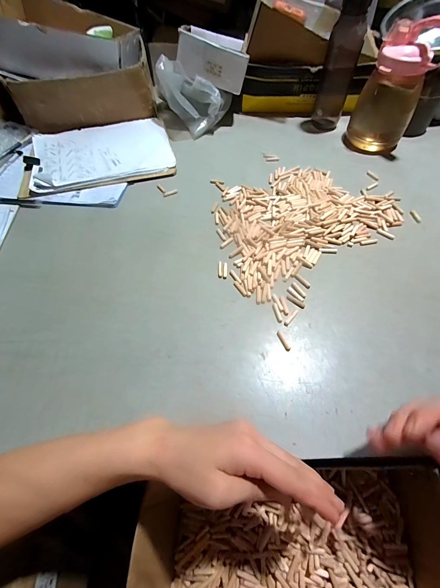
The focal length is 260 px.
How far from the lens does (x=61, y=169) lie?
552 mm

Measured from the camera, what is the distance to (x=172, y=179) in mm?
549

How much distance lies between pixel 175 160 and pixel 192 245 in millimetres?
244

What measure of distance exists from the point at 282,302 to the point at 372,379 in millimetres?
147

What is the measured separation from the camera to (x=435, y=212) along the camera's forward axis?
1.571ft

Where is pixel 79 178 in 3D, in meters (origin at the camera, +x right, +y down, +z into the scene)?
(-0.288, -0.237, 0.539)

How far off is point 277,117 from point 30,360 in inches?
29.47

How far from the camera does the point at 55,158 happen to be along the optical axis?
56.9cm

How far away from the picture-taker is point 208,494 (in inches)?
8.19

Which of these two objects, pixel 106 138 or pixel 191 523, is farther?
pixel 106 138

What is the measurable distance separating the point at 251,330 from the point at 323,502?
0.193 m

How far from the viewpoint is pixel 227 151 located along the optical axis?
1.987 feet

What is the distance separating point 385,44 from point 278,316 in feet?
1.873

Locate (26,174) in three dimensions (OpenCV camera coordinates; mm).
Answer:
(-399, -245, 540)

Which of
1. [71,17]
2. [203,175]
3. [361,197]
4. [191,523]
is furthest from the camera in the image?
[71,17]

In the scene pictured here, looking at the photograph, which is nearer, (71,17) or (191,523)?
(191,523)

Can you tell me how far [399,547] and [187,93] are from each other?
2.808ft

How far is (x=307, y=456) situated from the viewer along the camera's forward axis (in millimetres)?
284

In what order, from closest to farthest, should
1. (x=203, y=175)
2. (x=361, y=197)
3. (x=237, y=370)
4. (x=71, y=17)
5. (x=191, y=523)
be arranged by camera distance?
(x=237, y=370)
(x=191, y=523)
(x=361, y=197)
(x=203, y=175)
(x=71, y=17)

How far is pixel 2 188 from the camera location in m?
0.540

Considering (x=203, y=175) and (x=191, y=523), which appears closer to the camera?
(x=191, y=523)

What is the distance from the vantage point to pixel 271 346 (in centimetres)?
35.0

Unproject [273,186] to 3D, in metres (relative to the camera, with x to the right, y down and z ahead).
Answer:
(0.108, -0.215, 0.524)
